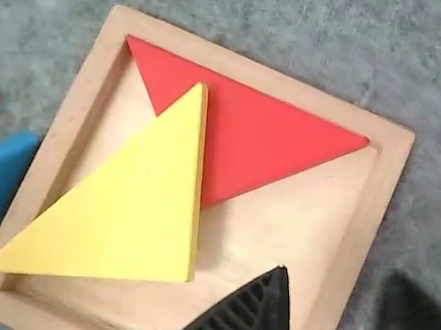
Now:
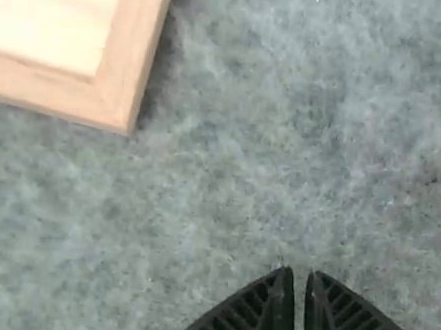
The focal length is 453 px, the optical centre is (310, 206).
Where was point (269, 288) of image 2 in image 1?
on the gripper
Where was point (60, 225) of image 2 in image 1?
out of view
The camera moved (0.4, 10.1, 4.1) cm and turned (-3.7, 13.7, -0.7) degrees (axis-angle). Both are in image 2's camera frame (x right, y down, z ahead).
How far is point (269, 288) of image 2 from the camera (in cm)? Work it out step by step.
Match in image 1: it moves with the camera, so can't triangulate
Depth ~ 11.6 cm
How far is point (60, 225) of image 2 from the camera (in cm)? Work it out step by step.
Match in image 1: out of view, so can't triangulate
Depth ~ 12.4 cm
